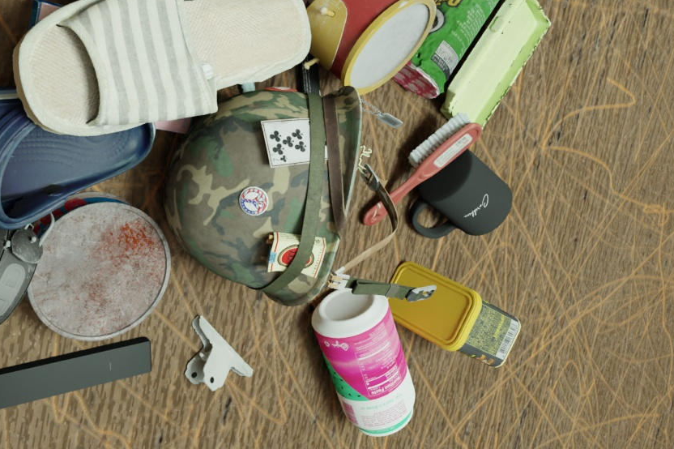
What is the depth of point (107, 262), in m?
0.66
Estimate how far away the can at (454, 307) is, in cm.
88.6
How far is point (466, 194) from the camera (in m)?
0.85
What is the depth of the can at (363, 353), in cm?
85.6
